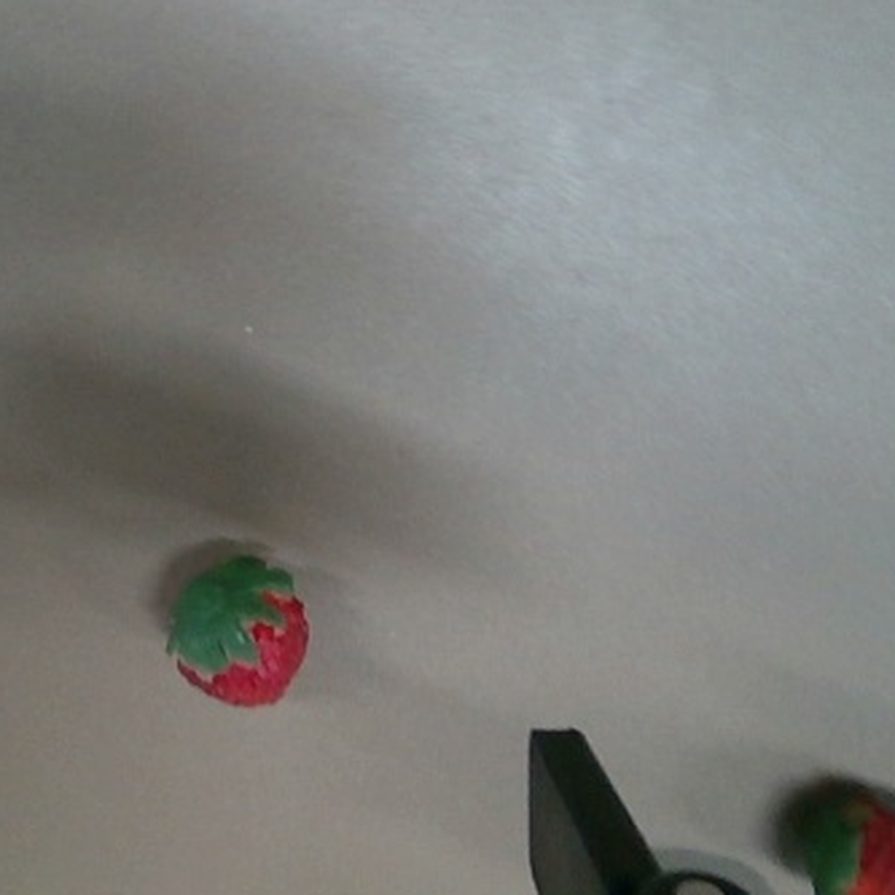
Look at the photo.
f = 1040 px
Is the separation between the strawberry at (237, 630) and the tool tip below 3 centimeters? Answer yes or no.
no
